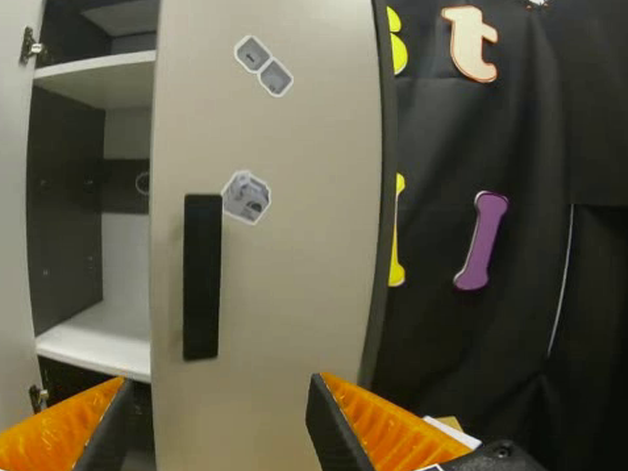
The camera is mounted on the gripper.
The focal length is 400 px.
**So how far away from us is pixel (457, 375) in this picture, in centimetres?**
102.6 centimetres

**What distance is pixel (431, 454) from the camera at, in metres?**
0.093 metres

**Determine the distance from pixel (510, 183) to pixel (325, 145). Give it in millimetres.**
766 millimetres

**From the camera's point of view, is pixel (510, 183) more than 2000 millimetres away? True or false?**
false

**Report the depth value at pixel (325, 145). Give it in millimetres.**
411 millimetres

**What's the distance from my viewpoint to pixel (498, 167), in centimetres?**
95.5 centimetres

